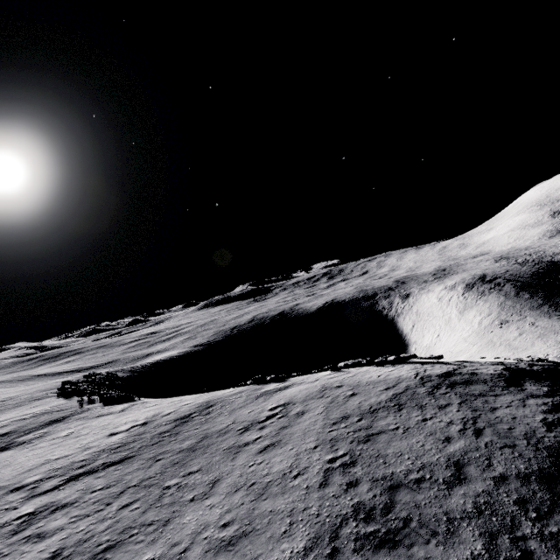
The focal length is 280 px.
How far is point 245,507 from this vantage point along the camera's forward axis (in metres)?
8.82

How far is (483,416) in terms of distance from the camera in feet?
36.2

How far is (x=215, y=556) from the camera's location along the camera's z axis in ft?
24.2

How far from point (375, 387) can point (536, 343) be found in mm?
44290

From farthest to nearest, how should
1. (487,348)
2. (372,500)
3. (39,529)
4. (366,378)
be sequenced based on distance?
(487,348) > (366,378) > (39,529) > (372,500)

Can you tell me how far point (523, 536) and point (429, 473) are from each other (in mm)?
2445

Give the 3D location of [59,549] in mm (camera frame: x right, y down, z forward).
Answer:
(-7034, 8594, 8914)

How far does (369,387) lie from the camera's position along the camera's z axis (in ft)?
51.2

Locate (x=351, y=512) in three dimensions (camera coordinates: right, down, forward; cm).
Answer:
(199, 650, 783)

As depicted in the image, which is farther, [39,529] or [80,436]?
[80,436]

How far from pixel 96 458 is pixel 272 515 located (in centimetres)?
1156

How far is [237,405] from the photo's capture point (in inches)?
678

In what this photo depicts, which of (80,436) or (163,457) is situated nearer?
(163,457)

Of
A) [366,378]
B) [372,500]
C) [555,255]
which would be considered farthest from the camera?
[555,255]

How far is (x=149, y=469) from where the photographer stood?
1235cm

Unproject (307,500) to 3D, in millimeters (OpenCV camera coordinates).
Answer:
(837, 6713, 8508)

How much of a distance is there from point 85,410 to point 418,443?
1068 inches

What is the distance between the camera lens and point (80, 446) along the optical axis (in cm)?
1678

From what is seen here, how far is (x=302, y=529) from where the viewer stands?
759 cm

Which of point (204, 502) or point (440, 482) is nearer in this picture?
point (440, 482)

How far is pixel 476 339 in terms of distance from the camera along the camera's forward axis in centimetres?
5541

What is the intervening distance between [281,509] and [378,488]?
2.99m

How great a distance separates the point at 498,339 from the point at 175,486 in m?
59.1
